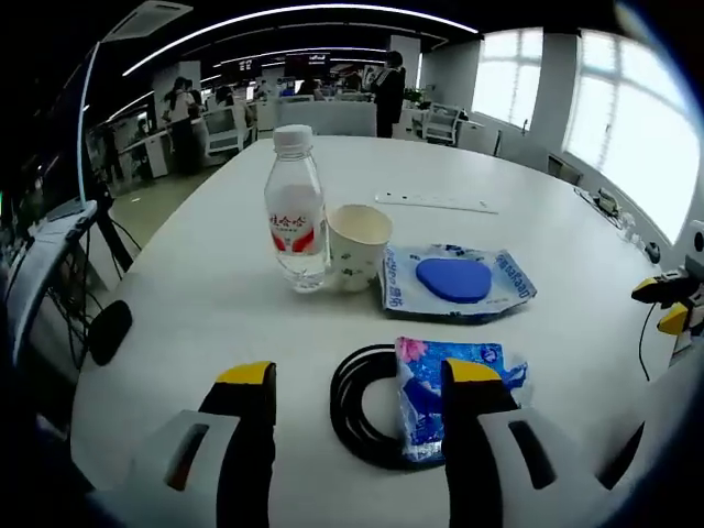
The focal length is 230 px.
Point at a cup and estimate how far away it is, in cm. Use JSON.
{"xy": [360, 230], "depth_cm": 25.1}
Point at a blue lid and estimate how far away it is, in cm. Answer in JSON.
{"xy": [460, 281], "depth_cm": 27.0}
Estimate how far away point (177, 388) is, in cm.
15.1
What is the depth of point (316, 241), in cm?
21.3
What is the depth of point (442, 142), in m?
2.794
